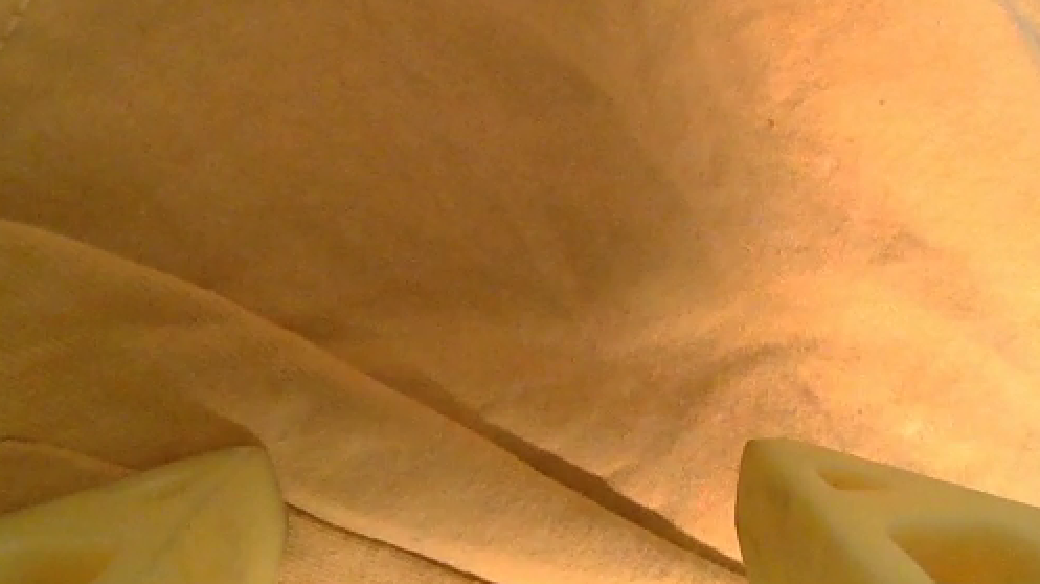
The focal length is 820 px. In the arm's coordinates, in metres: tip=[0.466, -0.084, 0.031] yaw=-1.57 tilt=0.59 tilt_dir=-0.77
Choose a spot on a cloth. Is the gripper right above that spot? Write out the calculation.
Cloth: pixel (430, 86)
Spot straight below the gripper: (467, 450)
Offset right in the picture ≈ -0.003 m
Offset up in the picture ≈ 0.046 m
Picture right, in the arm's axes = (cos(yaw), sin(yaw)) = (cos(-1.57), sin(-1.57)) = (0.001, -1.000)
Picture up, in the arm's axes = (-sin(yaw), cos(yaw)) = (1.000, 0.001)
Move = offset right × picture right + offset up × picture up = -0.003 × (0.001, -1.000) + 0.046 × (1.000, 0.001) = (0.046, 0.003) m
New position = tip + move = (0.466, -0.084) + (0.046, 0.003) = (0.512, -0.081) m
Distance to move = √(0.046² + 0.003²) = 0.046 m
Lined up (within 0.02 m)? 0.046 ≥ 0.02, so no
